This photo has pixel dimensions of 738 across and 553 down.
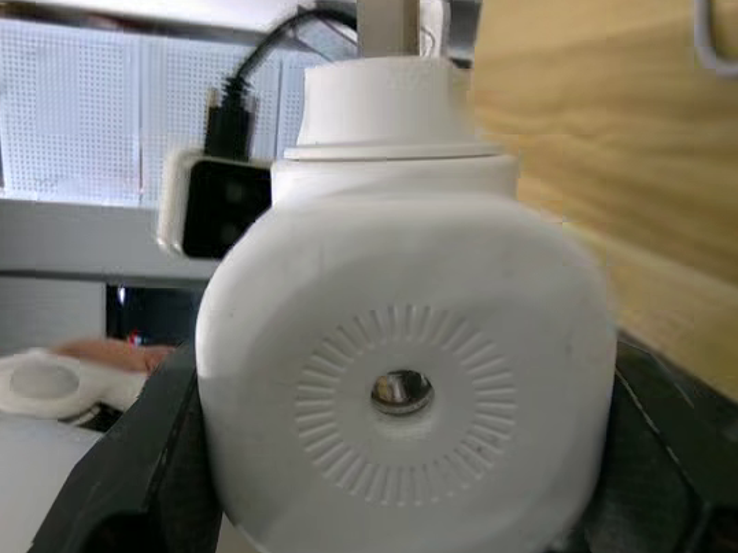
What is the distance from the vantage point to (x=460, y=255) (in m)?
0.067

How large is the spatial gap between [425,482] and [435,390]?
0.046ft

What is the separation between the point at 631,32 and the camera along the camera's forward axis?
36.6 cm

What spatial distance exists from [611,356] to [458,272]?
24 mm

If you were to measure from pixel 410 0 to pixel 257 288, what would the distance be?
0.172ft

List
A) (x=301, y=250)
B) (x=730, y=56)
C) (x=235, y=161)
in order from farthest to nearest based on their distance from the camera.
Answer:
(x=730, y=56), (x=235, y=161), (x=301, y=250)

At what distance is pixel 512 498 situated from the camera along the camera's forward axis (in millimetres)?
75

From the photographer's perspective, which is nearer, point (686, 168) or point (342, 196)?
point (342, 196)

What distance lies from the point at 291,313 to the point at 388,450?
0.024 m

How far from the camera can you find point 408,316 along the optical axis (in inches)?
2.70

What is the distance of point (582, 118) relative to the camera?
41.7 centimetres

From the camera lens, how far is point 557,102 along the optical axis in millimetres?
455

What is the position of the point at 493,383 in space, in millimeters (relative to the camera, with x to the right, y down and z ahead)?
(16, 14, 71)

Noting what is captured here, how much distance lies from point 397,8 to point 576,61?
1.321 ft

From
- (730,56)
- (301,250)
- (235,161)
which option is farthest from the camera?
(730,56)

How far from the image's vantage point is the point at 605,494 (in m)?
0.077

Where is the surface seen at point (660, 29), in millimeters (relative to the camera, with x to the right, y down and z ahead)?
(180, -153, 338)

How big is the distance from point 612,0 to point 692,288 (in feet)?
0.727

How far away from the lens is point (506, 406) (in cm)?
7.2

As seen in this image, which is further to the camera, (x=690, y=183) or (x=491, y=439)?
(x=690, y=183)

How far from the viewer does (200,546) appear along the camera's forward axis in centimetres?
7.0

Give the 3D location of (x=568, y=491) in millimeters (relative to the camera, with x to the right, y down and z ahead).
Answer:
(28, 30, 75)

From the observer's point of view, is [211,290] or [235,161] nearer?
[211,290]
